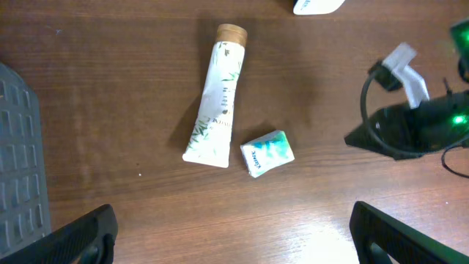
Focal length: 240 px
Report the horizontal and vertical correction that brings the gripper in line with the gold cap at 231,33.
Left: 0.005 m, then up: 0.049 m.
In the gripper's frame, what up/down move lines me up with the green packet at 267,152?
Down: 0.117 m.
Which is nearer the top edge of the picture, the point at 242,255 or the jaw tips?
The jaw tips.
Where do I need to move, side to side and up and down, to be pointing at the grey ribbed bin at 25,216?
Left: 0.228 m, then down: 0.123 m.
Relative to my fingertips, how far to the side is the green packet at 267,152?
Right: 0.050 m.
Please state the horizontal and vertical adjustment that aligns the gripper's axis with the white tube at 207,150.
Left: 0.041 m, then down: 0.107 m.
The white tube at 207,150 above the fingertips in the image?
Yes.
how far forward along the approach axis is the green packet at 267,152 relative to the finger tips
0.245 m.
